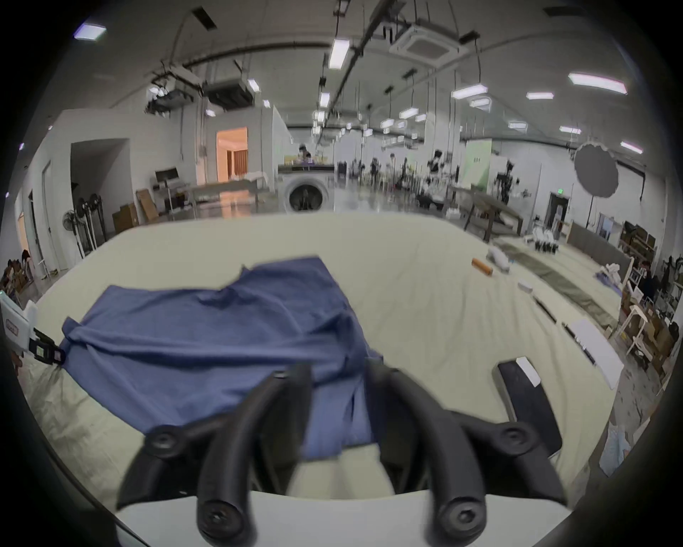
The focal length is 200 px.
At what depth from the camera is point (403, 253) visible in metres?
0.56

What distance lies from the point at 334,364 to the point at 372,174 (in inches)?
326.99

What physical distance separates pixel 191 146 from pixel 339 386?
7416 millimetres

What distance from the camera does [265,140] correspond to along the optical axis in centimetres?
539.7

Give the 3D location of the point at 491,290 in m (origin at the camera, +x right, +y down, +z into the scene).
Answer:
(0.366, 0.039, 0.405)

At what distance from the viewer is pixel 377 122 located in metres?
6.78

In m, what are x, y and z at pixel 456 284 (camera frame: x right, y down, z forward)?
(0.267, 0.023, 0.423)

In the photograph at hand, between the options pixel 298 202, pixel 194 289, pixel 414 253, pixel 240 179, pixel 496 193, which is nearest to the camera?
pixel 194 289

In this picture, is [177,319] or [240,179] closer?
[177,319]

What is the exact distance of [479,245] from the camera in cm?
70.2

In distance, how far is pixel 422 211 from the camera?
4340 mm

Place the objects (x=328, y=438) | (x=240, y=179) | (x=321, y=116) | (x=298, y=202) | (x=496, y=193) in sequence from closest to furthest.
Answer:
(x=328, y=438) → (x=240, y=179) → (x=298, y=202) → (x=496, y=193) → (x=321, y=116)

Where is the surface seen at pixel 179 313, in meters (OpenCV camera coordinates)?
(-0.297, 0.072, 0.289)

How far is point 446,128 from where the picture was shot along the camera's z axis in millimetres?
5213

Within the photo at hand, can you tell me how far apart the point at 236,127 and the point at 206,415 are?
7646 mm

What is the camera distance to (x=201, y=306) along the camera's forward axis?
0.31 m

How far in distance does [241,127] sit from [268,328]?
7496 millimetres

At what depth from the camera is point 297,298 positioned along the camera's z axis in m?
0.33

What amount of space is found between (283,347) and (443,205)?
206.89 inches

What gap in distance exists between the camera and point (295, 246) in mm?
575

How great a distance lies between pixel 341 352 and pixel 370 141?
8.44 metres

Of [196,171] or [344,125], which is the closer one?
[196,171]
